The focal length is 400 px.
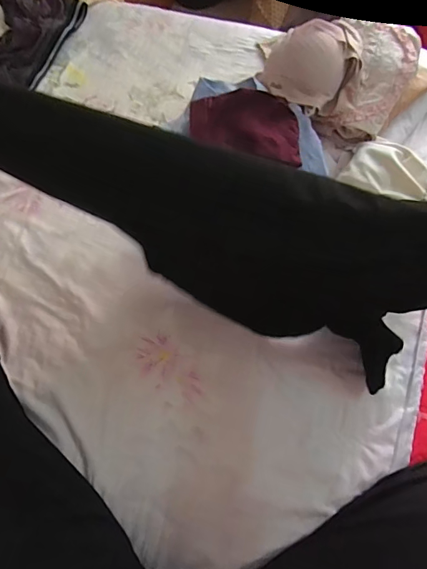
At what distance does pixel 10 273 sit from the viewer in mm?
627

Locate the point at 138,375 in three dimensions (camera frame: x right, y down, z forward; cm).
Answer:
(-10.6, 12.8, 56.7)

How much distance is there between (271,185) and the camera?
54.5 cm

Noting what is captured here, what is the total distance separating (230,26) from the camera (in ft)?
2.871

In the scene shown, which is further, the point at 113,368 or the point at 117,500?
the point at 113,368

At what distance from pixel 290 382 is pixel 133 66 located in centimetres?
69.0

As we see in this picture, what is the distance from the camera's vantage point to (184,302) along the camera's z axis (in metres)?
0.601

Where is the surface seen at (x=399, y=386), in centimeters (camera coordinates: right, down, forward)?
(27.1, 14.8, 58.8)

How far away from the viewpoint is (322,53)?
0.642 metres

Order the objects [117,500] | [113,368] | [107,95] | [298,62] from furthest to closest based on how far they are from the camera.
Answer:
[107,95] → [298,62] → [113,368] → [117,500]

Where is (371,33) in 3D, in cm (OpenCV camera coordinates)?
(28.4, -45.0, 72.4)

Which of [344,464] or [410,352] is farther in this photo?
[410,352]

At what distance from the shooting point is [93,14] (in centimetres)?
87.7

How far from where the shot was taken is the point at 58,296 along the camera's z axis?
60.5cm

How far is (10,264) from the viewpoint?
633 mm

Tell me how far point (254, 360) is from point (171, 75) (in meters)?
0.603

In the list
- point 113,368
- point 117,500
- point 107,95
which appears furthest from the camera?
point 107,95

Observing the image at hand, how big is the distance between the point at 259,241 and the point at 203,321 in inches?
5.58

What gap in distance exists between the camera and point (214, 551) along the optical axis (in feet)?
1.641

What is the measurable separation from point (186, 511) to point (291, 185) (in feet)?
1.455

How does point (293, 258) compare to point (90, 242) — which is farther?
point (90, 242)

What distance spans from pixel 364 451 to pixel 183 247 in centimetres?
38.1

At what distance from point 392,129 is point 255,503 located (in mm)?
672
